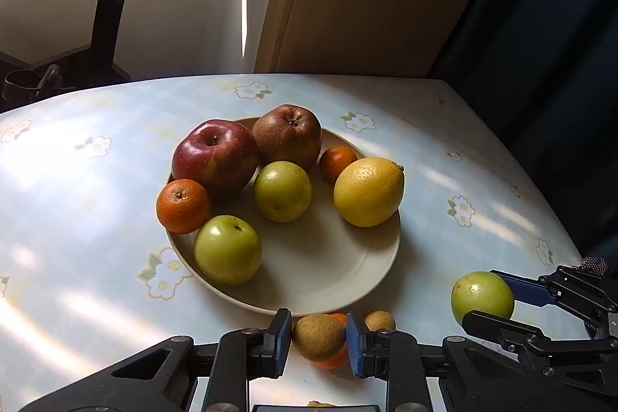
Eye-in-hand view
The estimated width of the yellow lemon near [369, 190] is 5.7 cm.
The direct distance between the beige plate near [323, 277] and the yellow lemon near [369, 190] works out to 7.7 cm.
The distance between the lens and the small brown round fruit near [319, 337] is 13.1 cm.
